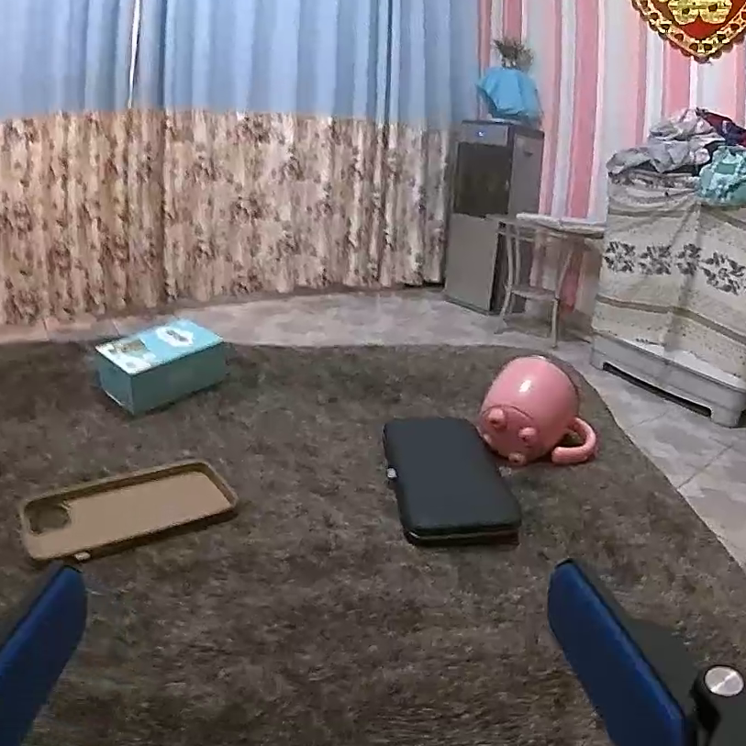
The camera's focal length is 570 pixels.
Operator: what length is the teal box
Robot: approx. 12.5 centimetres
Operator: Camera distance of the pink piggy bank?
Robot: approx. 43.0 centimetres
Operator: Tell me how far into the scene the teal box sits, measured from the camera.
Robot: approx. 49.5 centimetres
